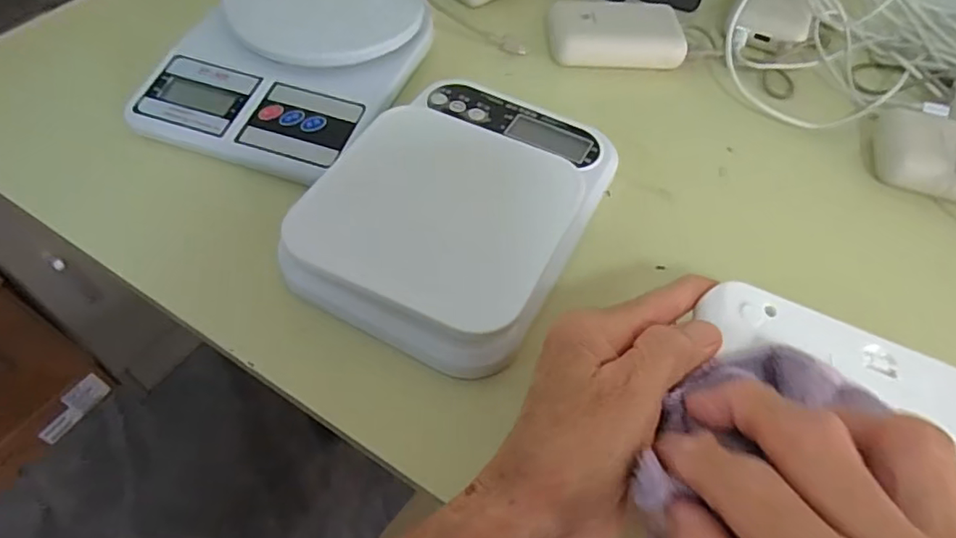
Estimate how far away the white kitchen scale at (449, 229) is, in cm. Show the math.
Endpoints: (505, 94), (373, 337)
True size ≈ 16.2 cm
Size in the image = √((505 - 373)² + (337 - 94)²) = 277 px
Focal length ≈ 570 px
Distance from the camera = focal length × true size / size in the image = 570 × 16.2 / 277 = 33.3 cm
